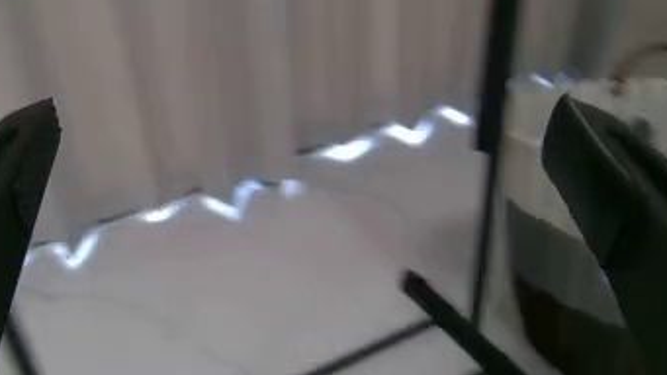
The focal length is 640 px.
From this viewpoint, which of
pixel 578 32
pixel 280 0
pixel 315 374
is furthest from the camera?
pixel 578 32

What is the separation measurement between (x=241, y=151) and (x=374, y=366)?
628 mm

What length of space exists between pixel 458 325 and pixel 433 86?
84.2cm

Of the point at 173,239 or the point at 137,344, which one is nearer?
the point at 137,344

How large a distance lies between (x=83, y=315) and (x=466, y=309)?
0.792 m

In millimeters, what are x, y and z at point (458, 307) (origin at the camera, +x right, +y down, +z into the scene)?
(246, 239, 1341)

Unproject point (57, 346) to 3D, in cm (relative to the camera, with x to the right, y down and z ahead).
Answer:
(-55.7, 32.4, 124.7)

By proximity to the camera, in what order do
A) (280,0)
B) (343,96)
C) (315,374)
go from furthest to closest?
(343,96) > (280,0) > (315,374)

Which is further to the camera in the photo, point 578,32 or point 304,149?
point 578,32

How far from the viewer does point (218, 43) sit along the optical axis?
1.406m

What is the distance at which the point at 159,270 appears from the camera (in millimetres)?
1422

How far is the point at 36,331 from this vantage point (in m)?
1.275

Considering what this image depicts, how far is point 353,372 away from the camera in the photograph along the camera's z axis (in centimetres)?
120.8

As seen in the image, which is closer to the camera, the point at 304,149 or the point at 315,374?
the point at 315,374

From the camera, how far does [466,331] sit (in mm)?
1246

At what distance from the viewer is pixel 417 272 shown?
4.696 feet

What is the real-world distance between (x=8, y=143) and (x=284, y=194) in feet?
4.814

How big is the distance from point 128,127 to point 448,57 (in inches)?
37.54

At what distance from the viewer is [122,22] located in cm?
128.7

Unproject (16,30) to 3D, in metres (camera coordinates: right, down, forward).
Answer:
(-0.630, -0.312, 1.173)

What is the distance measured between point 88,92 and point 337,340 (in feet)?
2.462

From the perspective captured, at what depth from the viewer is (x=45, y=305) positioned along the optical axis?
1335 mm

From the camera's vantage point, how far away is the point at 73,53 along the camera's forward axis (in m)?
1.280
